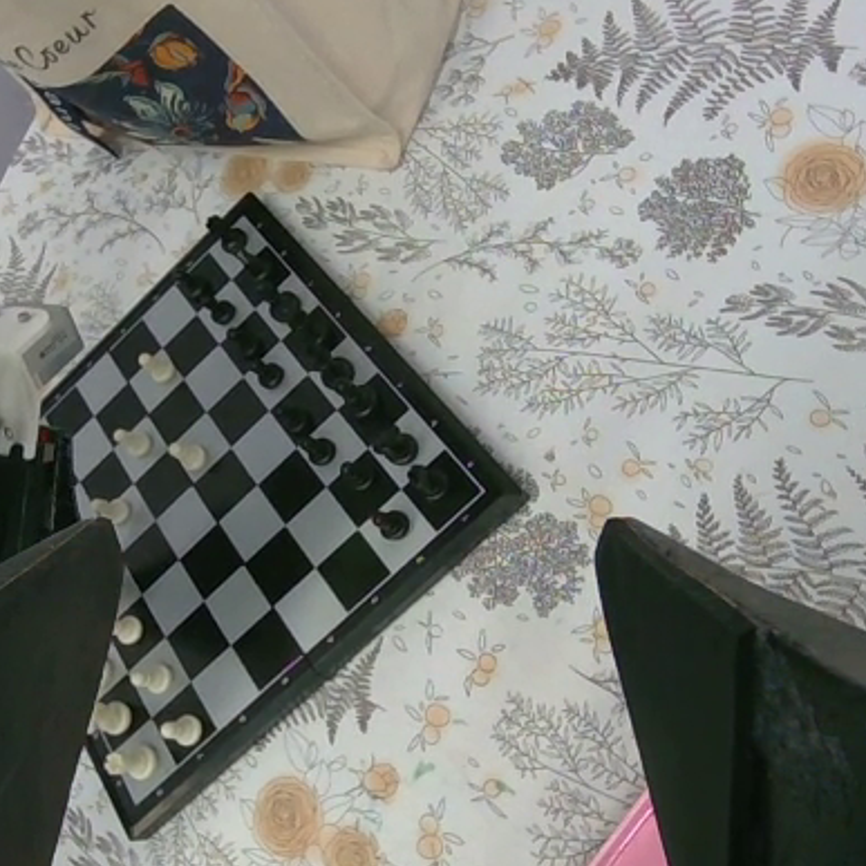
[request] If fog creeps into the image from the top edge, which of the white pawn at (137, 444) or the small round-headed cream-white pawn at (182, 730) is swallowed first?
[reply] the white pawn
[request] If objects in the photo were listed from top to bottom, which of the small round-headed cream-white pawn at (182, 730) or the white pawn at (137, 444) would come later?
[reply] the small round-headed cream-white pawn
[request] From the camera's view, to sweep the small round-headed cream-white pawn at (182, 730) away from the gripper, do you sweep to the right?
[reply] no
